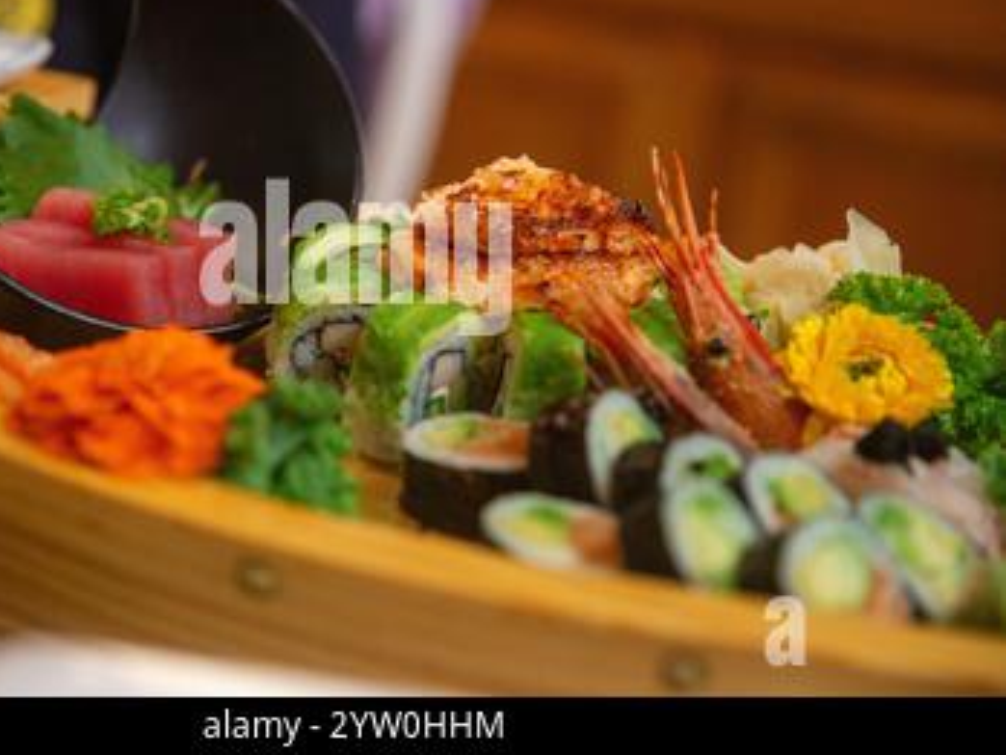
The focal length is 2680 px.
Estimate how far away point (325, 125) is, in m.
0.850
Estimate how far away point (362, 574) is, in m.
0.575
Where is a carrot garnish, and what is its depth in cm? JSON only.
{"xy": [137, 403], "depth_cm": 60.4}
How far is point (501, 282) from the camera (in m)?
0.709
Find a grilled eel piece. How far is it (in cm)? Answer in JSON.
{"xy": [553, 232], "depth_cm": 71.4}
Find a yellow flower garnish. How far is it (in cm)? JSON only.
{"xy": [865, 368], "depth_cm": 68.3}
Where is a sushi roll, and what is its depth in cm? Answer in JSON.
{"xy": [828, 568], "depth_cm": 58.8}
